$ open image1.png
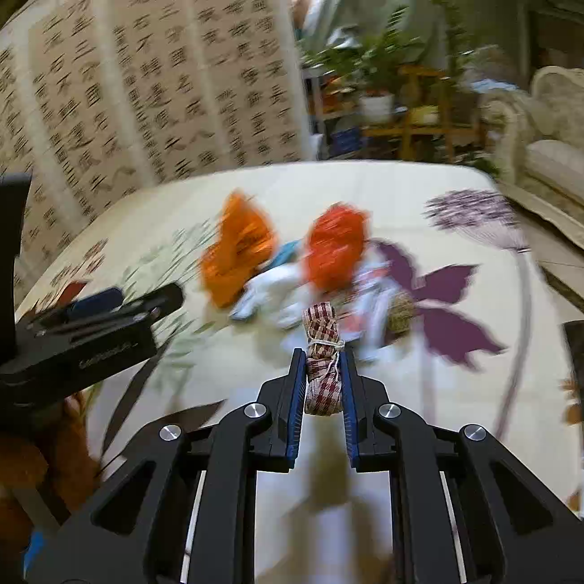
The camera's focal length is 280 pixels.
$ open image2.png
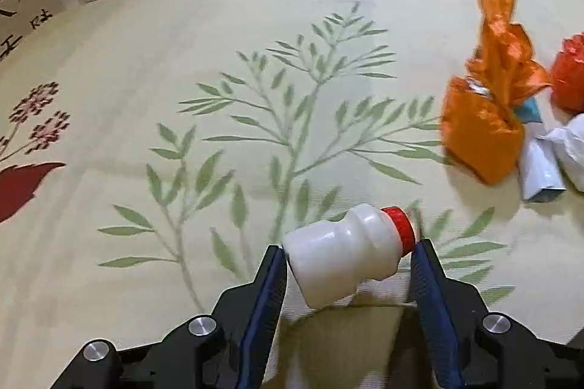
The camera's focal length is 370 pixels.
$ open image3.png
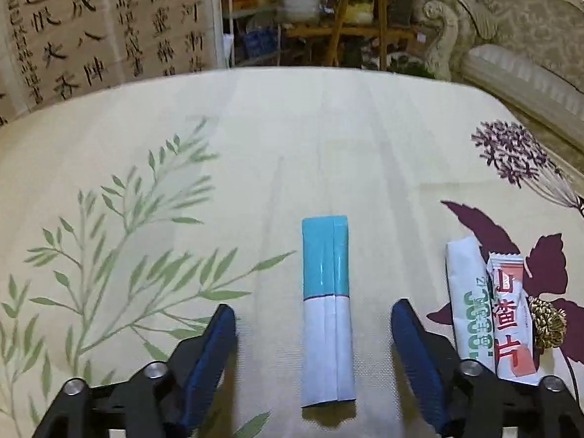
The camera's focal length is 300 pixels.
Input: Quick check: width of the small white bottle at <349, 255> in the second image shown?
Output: A gripper closing on the small white bottle at <349, 255> in the second image shown needs an opening of about 2.1 centimetres.
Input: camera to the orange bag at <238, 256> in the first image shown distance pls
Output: The orange bag at <238, 256> in the first image shown sits 21.0 centimetres from the camera.
